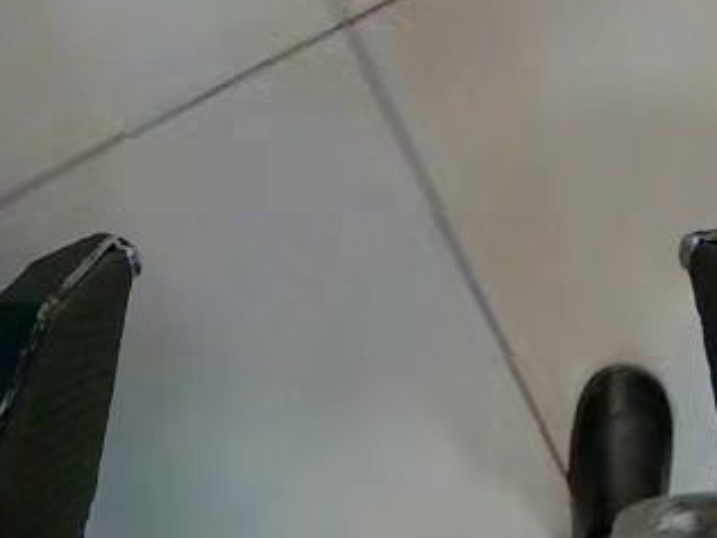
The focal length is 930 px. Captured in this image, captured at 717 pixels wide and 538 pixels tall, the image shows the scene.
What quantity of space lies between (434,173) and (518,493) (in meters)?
0.229

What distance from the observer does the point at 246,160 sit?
68.0cm

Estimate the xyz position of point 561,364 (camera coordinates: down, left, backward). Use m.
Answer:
(0.066, -0.141, -0.657)

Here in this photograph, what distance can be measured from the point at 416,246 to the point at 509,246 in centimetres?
6.6

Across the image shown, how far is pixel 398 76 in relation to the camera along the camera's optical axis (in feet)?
2.178

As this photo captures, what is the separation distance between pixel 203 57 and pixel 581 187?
290 millimetres

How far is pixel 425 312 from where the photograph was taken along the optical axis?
65.9cm

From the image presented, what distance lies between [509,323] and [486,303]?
0.072 feet

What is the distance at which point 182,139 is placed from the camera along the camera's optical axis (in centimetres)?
69.7

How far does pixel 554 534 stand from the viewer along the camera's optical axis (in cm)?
65.7

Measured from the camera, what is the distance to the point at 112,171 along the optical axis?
72.3 cm

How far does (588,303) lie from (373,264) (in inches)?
6.03

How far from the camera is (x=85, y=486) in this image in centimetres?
9.6

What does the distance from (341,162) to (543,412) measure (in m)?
0.225

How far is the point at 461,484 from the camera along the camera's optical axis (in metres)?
0.662

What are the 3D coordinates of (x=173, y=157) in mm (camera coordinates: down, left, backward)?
(-85, 141, -700)

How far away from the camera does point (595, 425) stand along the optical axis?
2.177ft

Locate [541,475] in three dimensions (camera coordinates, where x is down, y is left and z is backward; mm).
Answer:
(141, -126, -656)
